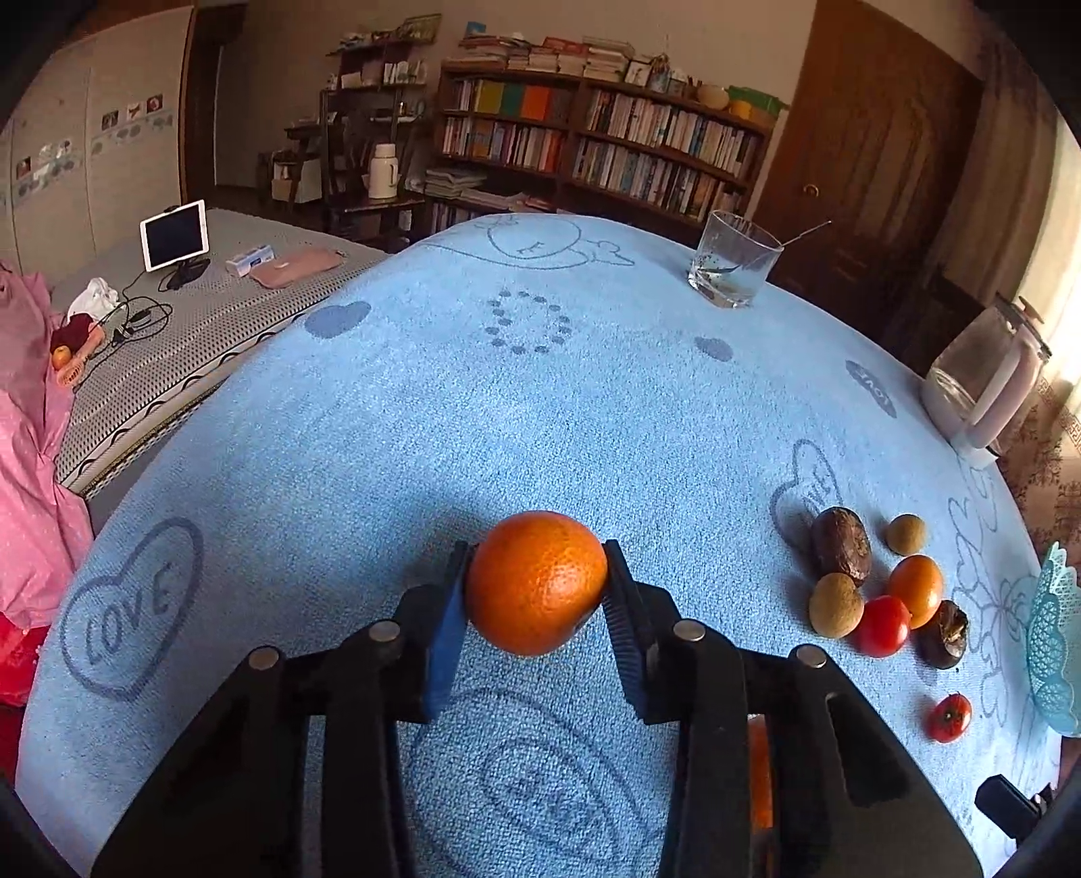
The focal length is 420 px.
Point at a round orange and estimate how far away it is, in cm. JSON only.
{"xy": [534, 580], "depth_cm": 9.1}
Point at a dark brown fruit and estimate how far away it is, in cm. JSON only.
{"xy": [838, 535], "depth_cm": 14.6}
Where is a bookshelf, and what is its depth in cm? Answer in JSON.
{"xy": [640, 157], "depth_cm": 145.1}
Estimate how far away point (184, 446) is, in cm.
12.7
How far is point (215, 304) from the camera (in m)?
0.768
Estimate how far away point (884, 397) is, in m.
0.301
